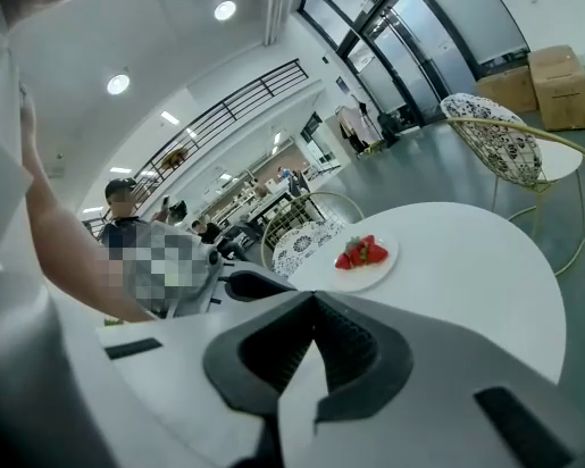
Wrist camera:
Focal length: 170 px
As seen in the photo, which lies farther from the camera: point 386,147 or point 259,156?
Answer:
point 259,156
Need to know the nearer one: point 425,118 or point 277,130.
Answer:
point 425,118
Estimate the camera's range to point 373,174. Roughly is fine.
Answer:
approximately 2.8m
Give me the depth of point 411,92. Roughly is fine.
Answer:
approximately 2.3m
